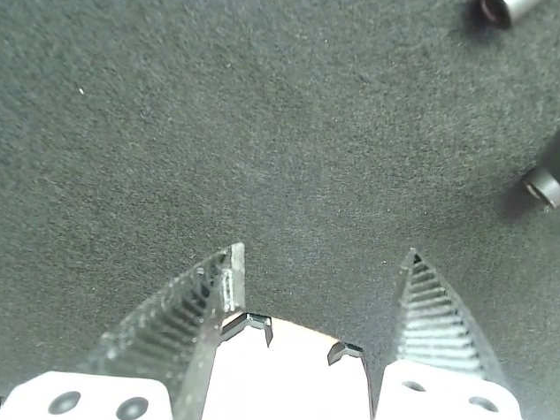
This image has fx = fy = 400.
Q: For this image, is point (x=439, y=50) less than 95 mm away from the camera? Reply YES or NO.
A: NO
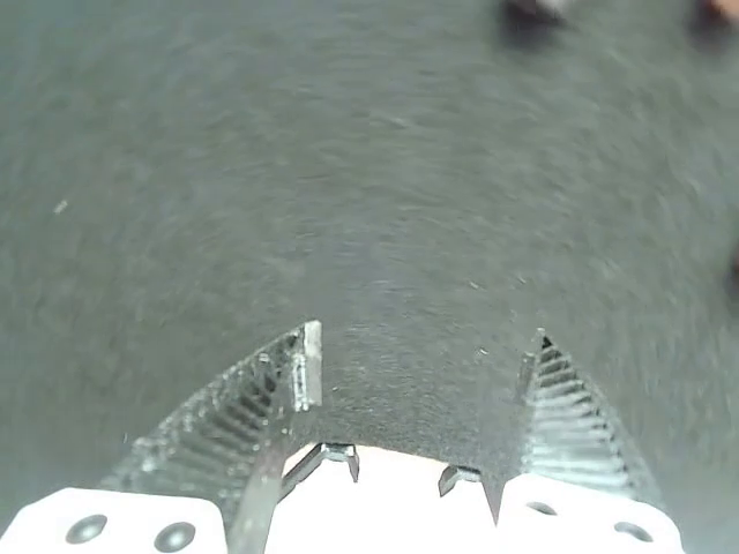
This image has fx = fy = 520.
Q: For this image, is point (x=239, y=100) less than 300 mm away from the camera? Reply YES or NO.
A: YES
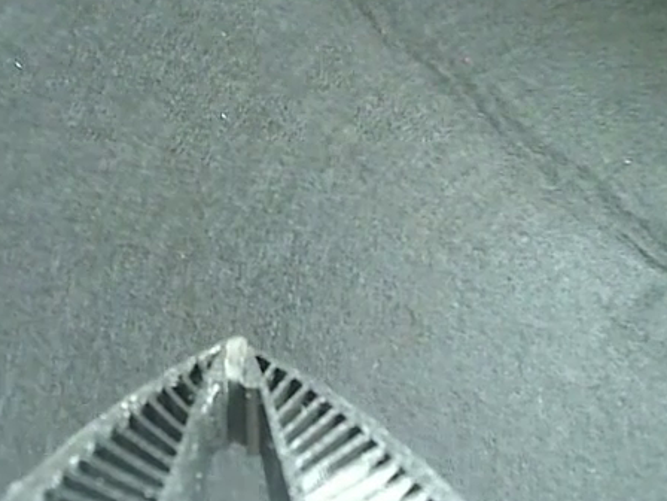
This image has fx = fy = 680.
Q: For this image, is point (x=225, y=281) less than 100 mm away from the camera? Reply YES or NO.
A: NO
